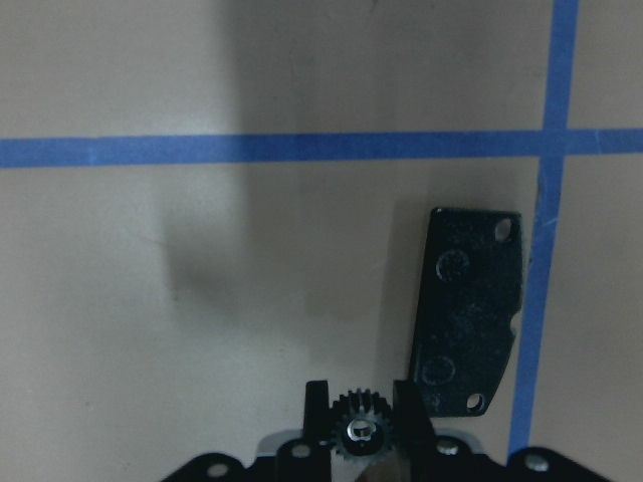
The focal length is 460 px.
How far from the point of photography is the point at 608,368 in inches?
8.31

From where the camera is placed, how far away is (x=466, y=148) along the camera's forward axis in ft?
0.575

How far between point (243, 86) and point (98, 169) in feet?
0.189

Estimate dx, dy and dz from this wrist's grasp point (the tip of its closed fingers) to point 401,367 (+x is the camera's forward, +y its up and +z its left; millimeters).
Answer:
(36, 5, -20)

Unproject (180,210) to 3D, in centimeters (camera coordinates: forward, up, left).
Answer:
(16.8, 1.1, 5.3)

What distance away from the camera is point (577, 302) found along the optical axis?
20.0 cm

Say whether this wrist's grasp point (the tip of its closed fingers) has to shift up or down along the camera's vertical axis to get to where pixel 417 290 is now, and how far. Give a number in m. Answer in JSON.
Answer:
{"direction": "up", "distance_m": 0.038}

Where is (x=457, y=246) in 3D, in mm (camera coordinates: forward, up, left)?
(176, -2, -50)

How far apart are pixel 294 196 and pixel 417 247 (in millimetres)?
52

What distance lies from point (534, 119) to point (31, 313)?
7.94 inches

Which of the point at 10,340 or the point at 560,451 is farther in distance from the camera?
the point at 560,451

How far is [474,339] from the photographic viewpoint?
18.7cm

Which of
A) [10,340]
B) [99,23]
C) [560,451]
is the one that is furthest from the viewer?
[560,451]

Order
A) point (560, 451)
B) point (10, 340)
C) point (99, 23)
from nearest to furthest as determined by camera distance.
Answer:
point (99, 23), point (10, 340), point (560, 451)

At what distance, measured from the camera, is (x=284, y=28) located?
0.513ft

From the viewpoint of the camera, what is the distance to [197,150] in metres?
0.163

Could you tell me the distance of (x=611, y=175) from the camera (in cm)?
18.6

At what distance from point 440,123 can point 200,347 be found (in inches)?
4.97

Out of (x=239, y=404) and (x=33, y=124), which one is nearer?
(x=33, y=124)

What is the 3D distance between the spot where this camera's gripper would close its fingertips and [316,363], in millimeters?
36

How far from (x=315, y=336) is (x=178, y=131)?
0.094m

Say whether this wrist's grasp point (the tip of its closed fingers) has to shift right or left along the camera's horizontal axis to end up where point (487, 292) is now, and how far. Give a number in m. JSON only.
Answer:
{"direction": "right", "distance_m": 0.051}

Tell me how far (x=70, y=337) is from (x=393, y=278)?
12.6 cm

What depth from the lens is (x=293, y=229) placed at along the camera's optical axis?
0.575 ft

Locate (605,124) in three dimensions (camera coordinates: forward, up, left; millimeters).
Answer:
(180, 45, -108)

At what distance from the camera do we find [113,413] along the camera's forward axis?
7.33 inches
